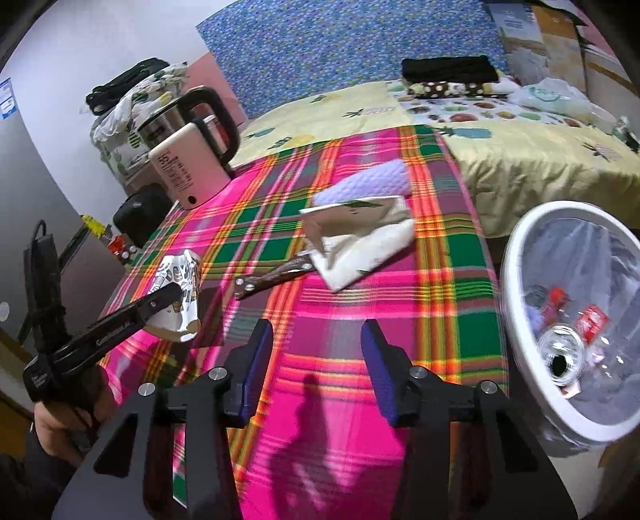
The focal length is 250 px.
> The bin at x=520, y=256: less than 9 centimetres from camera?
no
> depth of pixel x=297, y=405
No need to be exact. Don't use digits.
fifteen centimetres
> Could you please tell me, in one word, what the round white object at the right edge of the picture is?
Bin
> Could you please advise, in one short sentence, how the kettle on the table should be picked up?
Grip it firmly by its black handle and keep it upright, in case it holds hot liquid.
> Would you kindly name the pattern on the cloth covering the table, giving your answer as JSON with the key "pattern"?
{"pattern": "plaid"}
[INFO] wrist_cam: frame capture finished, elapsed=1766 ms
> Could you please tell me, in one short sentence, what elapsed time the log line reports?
The log line reports an elapsed time of 1766 ms.
